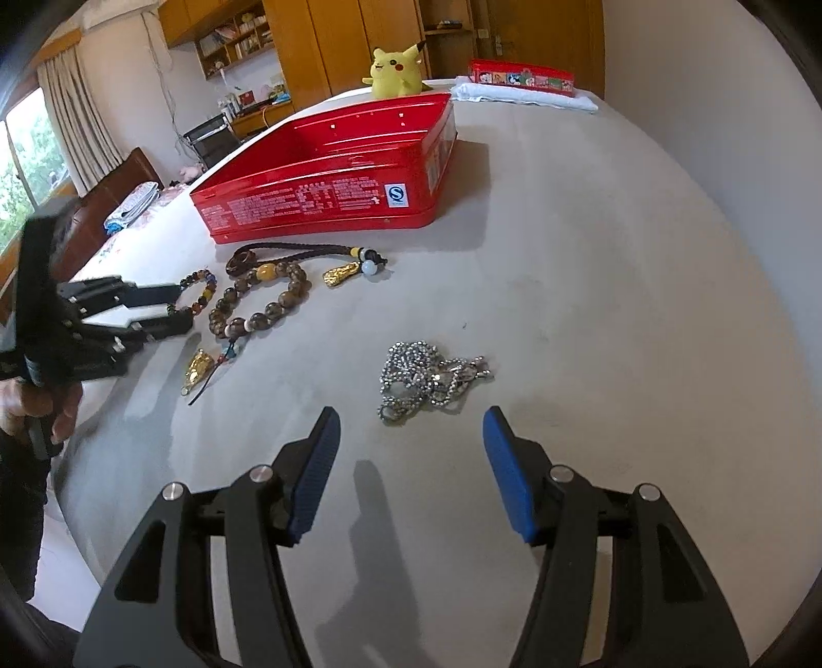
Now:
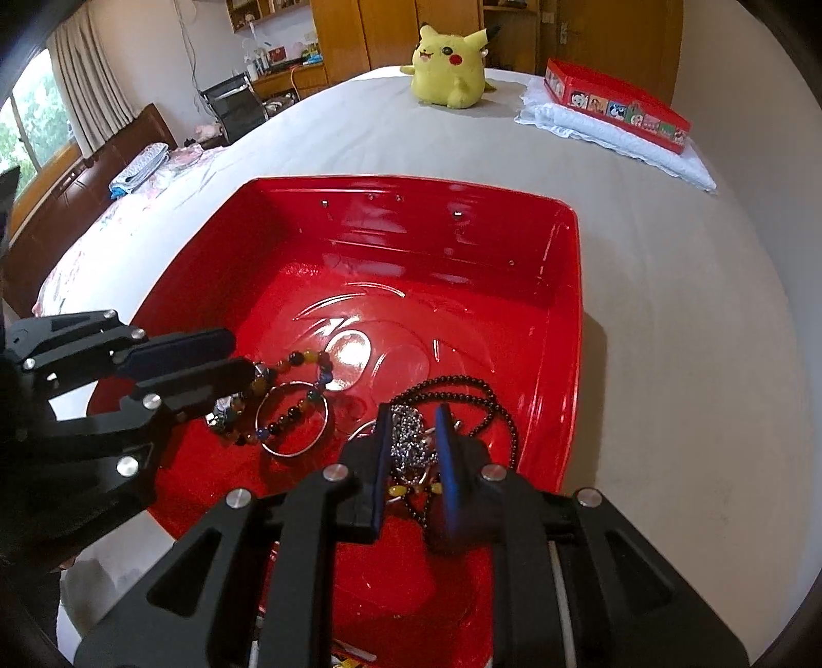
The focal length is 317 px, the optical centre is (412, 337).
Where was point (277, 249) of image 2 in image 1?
[302, 159]
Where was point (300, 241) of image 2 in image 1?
[317, 153]
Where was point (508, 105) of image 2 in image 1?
[441, 92]
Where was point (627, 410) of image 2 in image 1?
[504, 161]
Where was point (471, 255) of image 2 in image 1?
[411, 133]
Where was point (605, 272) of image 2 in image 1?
[490, 134]
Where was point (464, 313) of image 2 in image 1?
hidden
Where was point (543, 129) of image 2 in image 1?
[463, 100]
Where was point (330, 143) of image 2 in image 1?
hidden
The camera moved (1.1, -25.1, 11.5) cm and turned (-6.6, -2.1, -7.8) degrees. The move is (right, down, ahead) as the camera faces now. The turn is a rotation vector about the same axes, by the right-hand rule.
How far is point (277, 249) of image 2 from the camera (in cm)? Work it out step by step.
Match in image 1: (302, 159)
Lens distortion: too large to triangulate
Depth by eye ≈ 25.3 cm
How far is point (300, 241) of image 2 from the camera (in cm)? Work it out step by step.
Match in image 1: (317, 153)
Lens distortion: too large to triangulate
Depth by eye ≈ 25.2 cm
